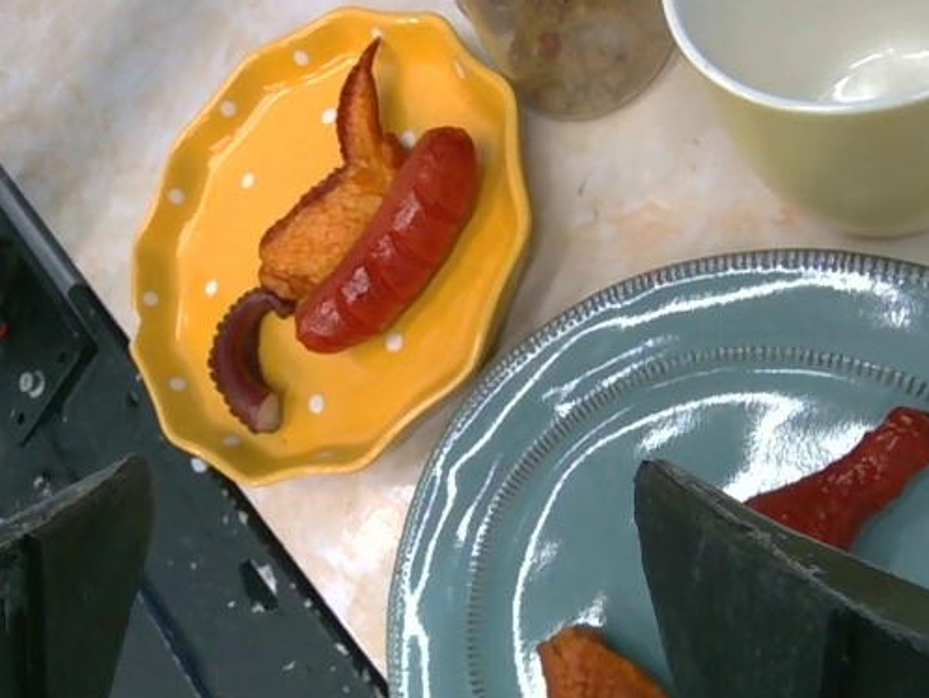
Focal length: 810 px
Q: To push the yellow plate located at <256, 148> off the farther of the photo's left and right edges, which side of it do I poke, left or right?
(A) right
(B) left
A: B
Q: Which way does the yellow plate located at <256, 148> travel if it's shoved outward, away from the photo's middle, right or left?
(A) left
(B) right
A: A
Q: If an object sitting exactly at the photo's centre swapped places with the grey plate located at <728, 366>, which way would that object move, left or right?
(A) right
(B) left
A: A
